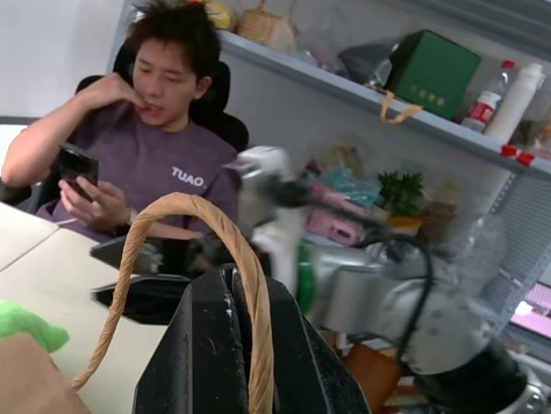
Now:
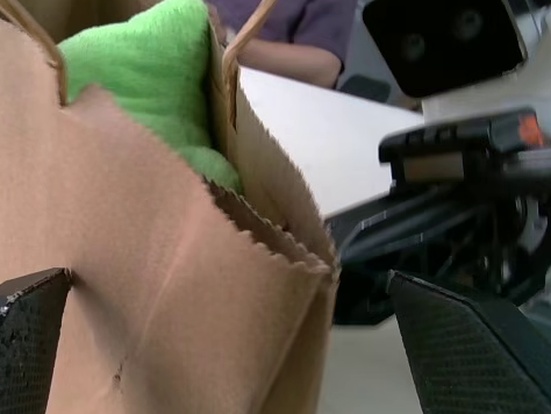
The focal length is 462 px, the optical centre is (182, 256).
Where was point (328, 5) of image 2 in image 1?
[219, 203]
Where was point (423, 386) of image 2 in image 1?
on the gripper
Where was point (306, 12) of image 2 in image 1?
hidden
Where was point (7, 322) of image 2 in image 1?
on the gripper
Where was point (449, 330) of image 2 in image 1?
on the gripper
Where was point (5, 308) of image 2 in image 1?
on the gripper
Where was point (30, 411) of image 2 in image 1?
on the gripper
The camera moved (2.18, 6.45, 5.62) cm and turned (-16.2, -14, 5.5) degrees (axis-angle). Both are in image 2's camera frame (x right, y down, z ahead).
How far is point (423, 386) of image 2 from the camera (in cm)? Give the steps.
Same point in image 1: it moves with the camera, so can't triangulate
Depth by eye ≈ 8.6 cm
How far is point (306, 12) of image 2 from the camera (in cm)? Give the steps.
Same point in image 1: hidden, so can't triangulate
Depth by eye ≈ 88.6 cm
